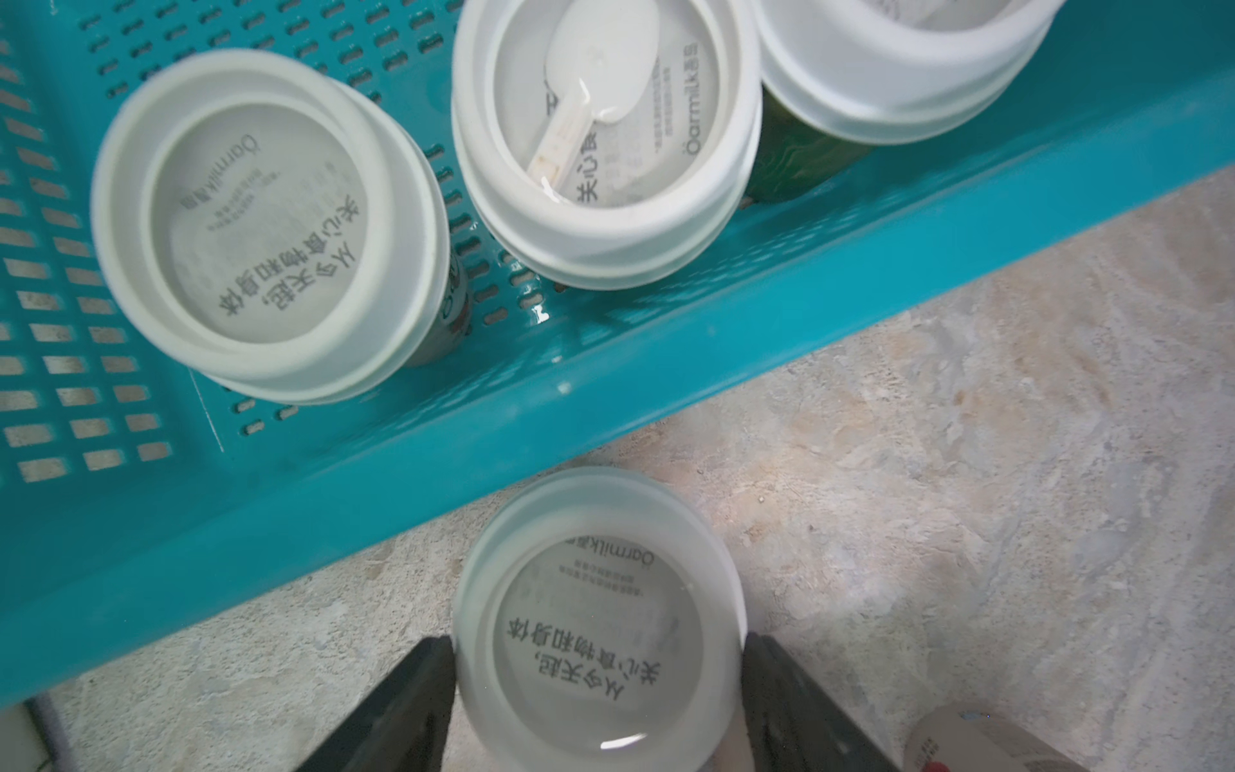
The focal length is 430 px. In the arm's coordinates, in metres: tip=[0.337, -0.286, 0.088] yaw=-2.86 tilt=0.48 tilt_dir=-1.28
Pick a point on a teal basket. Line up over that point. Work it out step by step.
Teal basket: pixel (238, 468)
Going straight down, the gripper lands at: (602, 646)
Offset right in the picture ≈ -0.142 m
Offset up in the picture ≈ 0.028 m
Picture right, in the arm's axes = (cos(yaw), sin(yaw)) = (cos(-2.86), sin(-2.86)) = (-0.961, -0.278)
Picture up, in the arm's axes = (-sin(yaw), cos(yaw)) = (0.278, -0.961)
Move = offset right × picture right + offset up × picture up = -0.142 × (-0.961, -0.278) + 0.028 × (0.278, -0.961) = (0.144, 0.013) m
New position = tip + move = (0.337, -0.286) + (0.144, 0.013) = (0.481, -0.273) m
Length of the move = √(0.144² + 0.013²) = 0.145 m
Lined up before moving (within 0.02 m)? 0.145 ≥ 0.02, so no
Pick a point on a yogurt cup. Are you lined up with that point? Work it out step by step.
Yogurt cup: pixel (267, 210)
Going straight down, the gripper lands at: (602, 646)
Offset right in the picture ≈ -0.071 m
Offset up in the picture ≈ 0.089 m
Picture right, in the arm's axes = (cos(yaw), sin(yaw)) = (cos(-2.86), sin(-2.86)) = (-0.961, -0.278)
Picture up, in the arm's axes = (-sin(yaw), cos(yaw)) = (0.278, -0.961)
Move = offset right × picture right + offset up × picture up = -0.071 × (-0.961, -0.278) + 0.089 × (0.278, -0.961) = (0.093, -0.066) m
New position = tip + move = (0.337, -0.286) + (0.093, -0.066) = (0.430, -0.352) m
Length of the move = √(0.093² + (-0.066)²) = 0.114 m
Lined up (within 0.02 m)? 0.114 ≥ 0.02, so no
